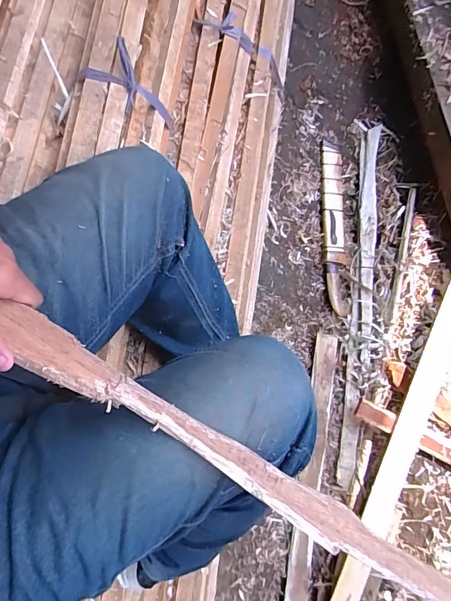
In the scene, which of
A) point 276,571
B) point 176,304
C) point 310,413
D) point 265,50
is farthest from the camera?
point 276,571

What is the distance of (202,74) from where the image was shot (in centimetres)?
74.5

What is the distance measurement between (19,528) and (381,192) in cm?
110.2

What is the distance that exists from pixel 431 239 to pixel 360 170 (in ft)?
0.89

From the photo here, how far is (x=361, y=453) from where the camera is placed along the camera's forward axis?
0.96 m

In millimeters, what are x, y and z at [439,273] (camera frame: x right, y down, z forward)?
(546, -68, 1030)

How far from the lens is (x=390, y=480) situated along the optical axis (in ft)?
2.91

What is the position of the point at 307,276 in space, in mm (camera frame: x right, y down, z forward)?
(210, -61, 1042)

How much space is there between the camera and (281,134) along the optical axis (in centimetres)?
105.8

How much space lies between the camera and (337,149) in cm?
112.7

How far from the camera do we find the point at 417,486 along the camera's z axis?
0.90 metres

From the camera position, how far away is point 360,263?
1.04 m

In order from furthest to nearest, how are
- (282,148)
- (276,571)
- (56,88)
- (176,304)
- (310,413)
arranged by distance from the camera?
(282,148), (276,571), (56,88), (176,304), (310,413)

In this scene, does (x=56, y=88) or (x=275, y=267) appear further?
(x=275, y=267)

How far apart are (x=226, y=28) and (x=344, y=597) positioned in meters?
1.16

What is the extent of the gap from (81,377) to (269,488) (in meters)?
0.17

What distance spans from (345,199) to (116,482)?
1002 mm

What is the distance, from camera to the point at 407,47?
1.07m

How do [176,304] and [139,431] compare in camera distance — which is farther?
[176,304]

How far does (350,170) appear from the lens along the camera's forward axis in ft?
3.73

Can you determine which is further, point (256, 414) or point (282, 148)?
point (282, 148)

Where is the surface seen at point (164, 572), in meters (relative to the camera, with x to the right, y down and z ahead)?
(-0.084, 0.371, 0.552)

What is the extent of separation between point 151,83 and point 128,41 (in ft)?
0.21
